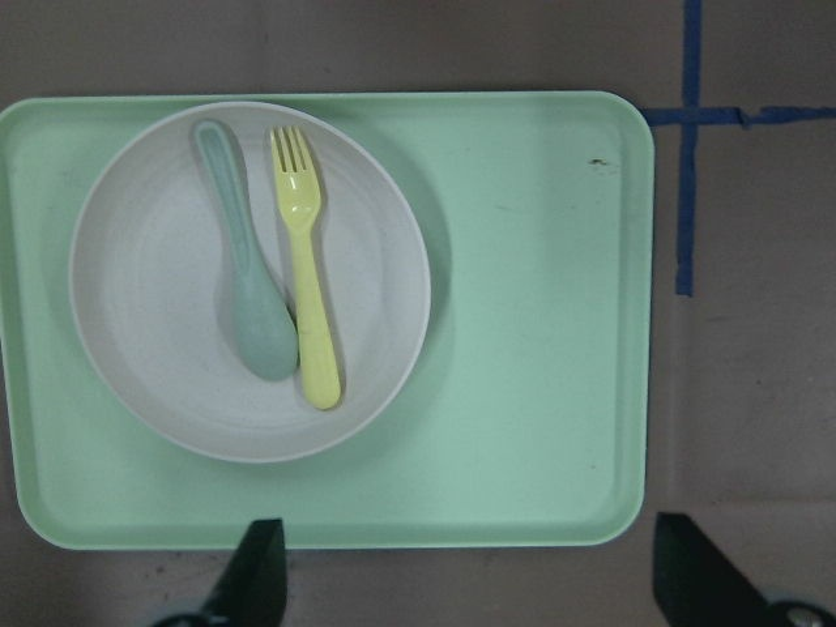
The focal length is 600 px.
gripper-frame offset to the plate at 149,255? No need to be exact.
left 0.16 m, then up 0.07 m, then forward 0.17 m
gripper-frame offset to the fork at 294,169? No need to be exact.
left 0.08 m, then up 0.12 m, then forward 0.16 m
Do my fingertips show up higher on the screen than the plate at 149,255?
no
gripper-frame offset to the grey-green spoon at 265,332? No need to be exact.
left 0.10 m, then up 0.03 m, then forward 0.18 m
